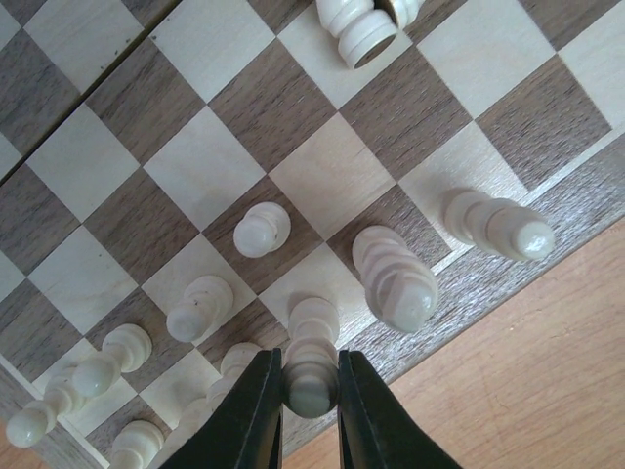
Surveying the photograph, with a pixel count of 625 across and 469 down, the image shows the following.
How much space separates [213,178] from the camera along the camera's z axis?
0.13 m

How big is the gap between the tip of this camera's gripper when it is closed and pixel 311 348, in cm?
0.6

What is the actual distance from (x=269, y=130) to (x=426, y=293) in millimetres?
76

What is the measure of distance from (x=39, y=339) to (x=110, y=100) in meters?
0.09

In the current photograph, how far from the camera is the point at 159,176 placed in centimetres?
12.8

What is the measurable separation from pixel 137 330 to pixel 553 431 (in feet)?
0.57

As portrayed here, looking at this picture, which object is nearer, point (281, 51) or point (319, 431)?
point (281, 51)

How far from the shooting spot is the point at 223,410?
6.3cm

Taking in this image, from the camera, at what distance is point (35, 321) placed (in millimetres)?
141

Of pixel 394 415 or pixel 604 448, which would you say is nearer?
pixel 394 415

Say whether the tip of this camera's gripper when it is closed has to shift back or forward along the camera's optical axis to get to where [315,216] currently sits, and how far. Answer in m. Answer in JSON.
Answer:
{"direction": "forward", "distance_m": 0.032}

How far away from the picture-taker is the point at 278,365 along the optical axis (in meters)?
0.09

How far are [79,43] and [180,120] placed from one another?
41 millimetres

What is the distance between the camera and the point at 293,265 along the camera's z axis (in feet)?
0.43

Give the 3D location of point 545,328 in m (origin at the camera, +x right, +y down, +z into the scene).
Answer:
(0.096, 0.037, 0.153)

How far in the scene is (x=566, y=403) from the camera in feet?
0.52

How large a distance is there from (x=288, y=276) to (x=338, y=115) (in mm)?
55

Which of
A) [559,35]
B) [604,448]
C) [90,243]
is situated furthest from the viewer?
[604,448]

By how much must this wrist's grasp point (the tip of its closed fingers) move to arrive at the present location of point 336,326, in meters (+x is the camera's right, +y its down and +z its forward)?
(0.008, -0.004, 0.033)

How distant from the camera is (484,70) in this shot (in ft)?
0.38

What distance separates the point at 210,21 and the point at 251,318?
0.323 ft

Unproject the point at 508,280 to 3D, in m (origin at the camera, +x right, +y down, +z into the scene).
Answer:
(0.067, 0.015, 0.127)

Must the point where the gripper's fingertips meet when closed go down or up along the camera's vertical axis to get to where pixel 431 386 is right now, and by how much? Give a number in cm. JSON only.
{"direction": "down", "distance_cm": 2.9}

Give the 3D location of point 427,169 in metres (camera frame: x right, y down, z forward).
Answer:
(0.038, -0.022, 0.123)

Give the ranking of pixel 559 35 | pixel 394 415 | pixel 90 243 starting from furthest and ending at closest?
pixel 90 243 → pixel 559 35 → pixel 394 415

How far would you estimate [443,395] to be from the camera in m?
0.16
